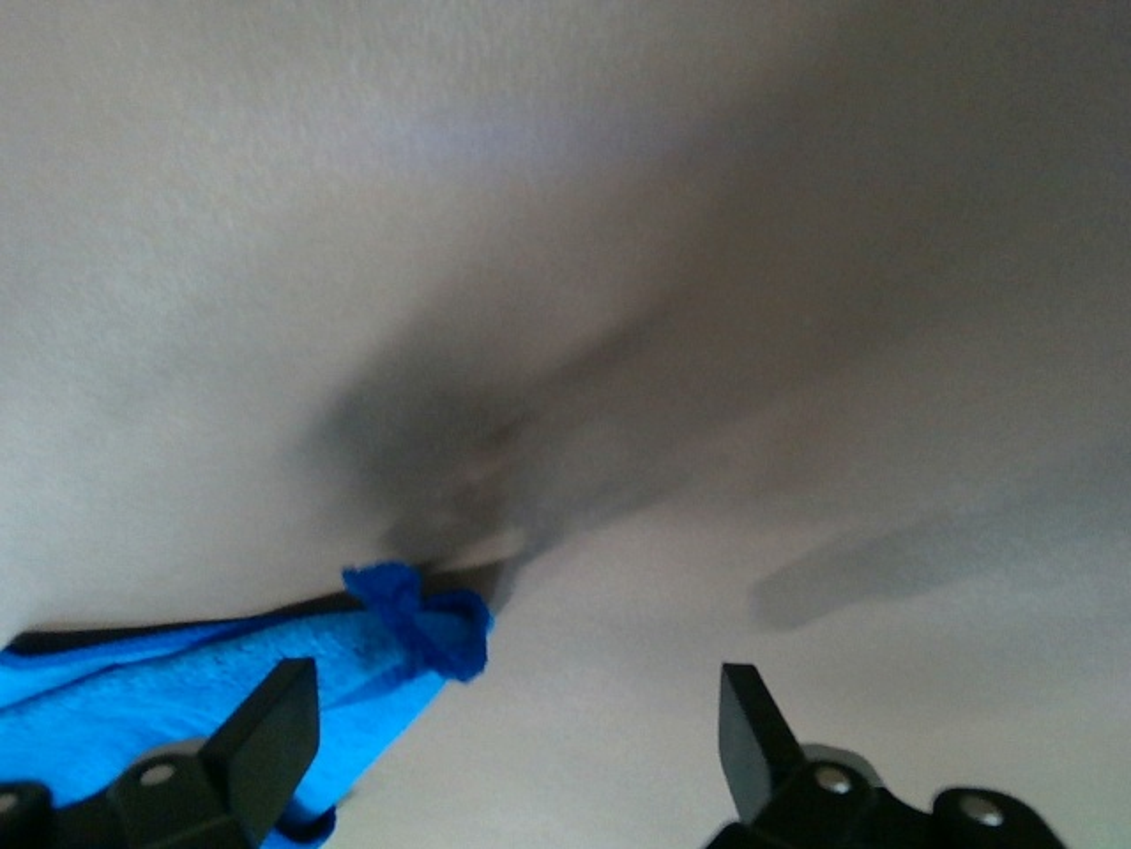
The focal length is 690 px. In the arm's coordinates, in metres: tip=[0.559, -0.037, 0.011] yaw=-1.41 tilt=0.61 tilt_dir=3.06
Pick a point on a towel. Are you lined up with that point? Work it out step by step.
Towel: at (177, 681)
Going straight down, the gripper lands at: (538, 612)
Offset right in the image ≈ -0.112 m
Offset up in the image ≈ -0.043 m
Image right, in the arm's axes = (cos(yaw), sin(yaw)) = (cos(-1.41), sin(-1.41)) = (0.160, -0.987)
Image up, in the arm's axes = (-sin(yaw), cos(yaw)) = (0.987, 0.160)
Move = offset right × image right + offset up × image up = -0.112 × (0.160, -0.987) + (-0.043) × (0.987, 0.160) = (-0.060, 0.104) m
Target = tip + move = (0.559, -0.037) + (-0.060, 0.104) = (0.499, 0.067) m
Distance to move = √((-0.060)² + 0.104²) = 0.120 m
Lined up (within 0.02 m)? 0.120 ≥ 0.02, so no
